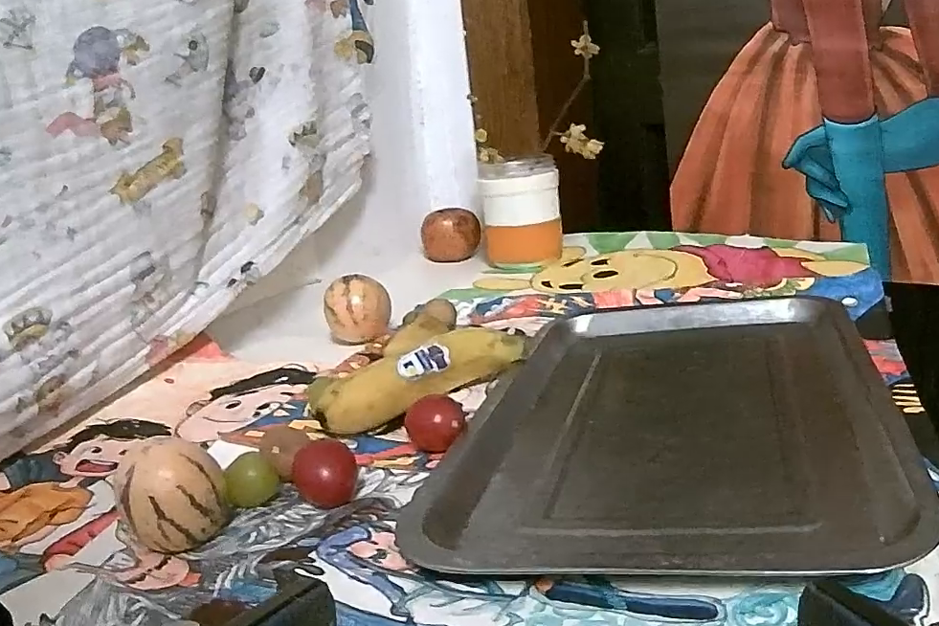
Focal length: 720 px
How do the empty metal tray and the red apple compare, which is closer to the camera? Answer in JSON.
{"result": "empty metal tray"}
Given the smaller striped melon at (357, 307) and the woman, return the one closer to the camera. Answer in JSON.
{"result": "smaller striped melon"}
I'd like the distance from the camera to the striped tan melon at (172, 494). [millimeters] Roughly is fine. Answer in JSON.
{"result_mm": 256}
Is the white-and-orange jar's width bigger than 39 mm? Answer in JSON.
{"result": true}
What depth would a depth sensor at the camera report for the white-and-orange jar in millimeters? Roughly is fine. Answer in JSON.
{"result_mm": 672}
